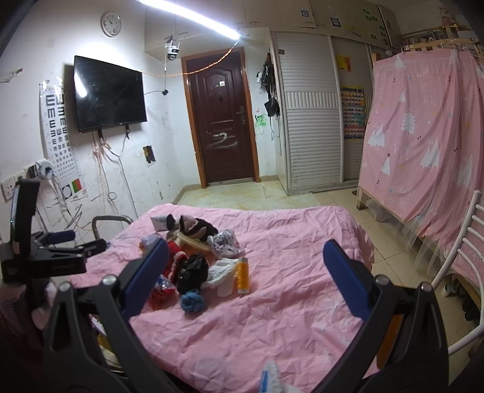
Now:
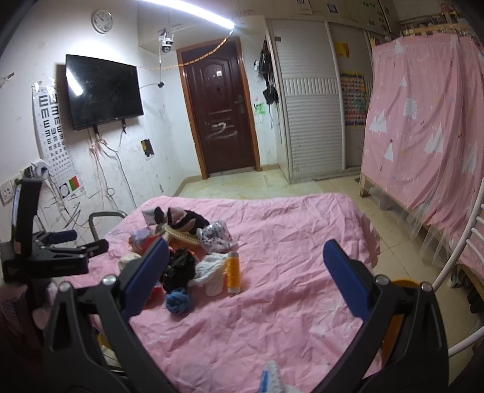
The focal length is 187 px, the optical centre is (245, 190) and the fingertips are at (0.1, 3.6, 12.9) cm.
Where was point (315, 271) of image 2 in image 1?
[316, 275]
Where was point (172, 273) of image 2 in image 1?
[187, 276]
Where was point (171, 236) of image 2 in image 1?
[183, 242]
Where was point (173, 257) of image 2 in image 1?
[188, 261]
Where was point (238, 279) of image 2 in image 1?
[247, 281]
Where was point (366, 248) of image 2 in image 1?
[361, 256]
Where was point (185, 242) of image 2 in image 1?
[196, 248]
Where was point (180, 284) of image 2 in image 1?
[194, 286]
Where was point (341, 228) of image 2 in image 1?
[338, 238]
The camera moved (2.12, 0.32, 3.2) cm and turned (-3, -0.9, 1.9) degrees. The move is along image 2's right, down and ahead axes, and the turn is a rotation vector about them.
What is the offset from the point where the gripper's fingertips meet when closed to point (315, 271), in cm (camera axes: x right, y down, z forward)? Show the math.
Same point in image 1: (316, 275)
Lens distortion: too large to triangulate
Depth by eye ≈ 22.4 cm
Right of the camera ≈ 9.6 cm
Down from the camera ≈ 11.1 cm
From the fingertips = (right, down, depth) − fingertips = (9.6, 11.1, 22.4) − (0.1, 3.6, 12.9) = (9.5, 7.5, 9.5) cm
Between the fingers? no
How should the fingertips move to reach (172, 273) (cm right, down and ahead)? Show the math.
Same point in image 1: (187, 276)
Lens distortion: too large to triangulate
Depth by eye ≈ 22.5 cm
Right of the camera ≈ -10.1 cm
Down from the camera ≈ 11.5 cm
From the fingertips = (right, down, depth) − fingertips = (-10.1, 11.5, 22.5) − (0.1, 3.6, 12.9) = (-10.2, 7.9, 9.6) cm
Between the fingers? no
